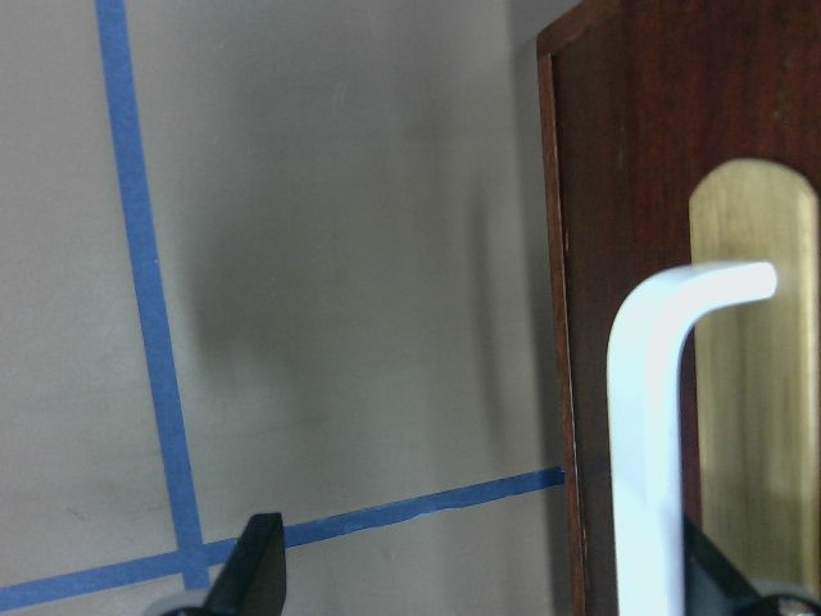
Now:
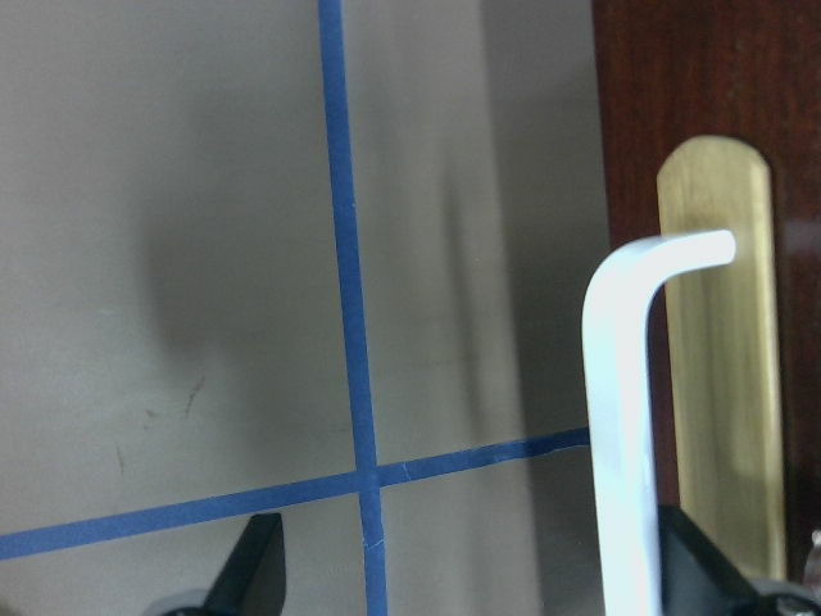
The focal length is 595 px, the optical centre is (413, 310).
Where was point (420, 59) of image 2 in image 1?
[229, 93]
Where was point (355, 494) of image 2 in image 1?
[179, 576]
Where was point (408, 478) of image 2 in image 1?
hidden
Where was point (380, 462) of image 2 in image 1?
[206, 540]
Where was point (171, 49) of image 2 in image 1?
out of view
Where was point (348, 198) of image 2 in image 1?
[149, 253]
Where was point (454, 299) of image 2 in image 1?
[287, 358]
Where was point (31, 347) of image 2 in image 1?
out of view
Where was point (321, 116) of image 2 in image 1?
[111, 164]
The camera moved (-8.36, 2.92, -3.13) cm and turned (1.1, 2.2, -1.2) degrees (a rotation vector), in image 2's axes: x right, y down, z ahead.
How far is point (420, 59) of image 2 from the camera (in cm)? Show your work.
In image 1: (229, 93)
Lens distortion: small
Corrected for the turn = (229, 93) rotated by (-1.1, -2.2, 1.2) degrees = (210, 99)
Shift in x = 210 - 420 = -210 px
Pixels from centre = 210 - 413 = -203 px
Depth = (focal length * move right - pixels from centre * move ahead) / shift = (595 * (-8.36) - (-203) * (-3.13)) / (-210) = (-4974.2 - 635.39) / (-210) = -5609.59 / (-210) = 26.7 cm
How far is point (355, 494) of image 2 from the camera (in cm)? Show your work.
In image 1: (179, 576)
Lens distortion: small
Corrected for the turn = (179, 576) rotated by (-1.1, -2.2, 1.2) degrees = (144, 589)
Shift in x = 144 - 355 = -211 px
Pixels from centre = 144 - 413 = -269 px
Depth = (focal length * move right - pixels from centre * move ahead) / shift = (595 * (-8.36) - (-269) * (-3.13)) / (-211) = (-4974.2 - 841.97) / (-211) = -5816.17 / (-211) = 27.6 cm
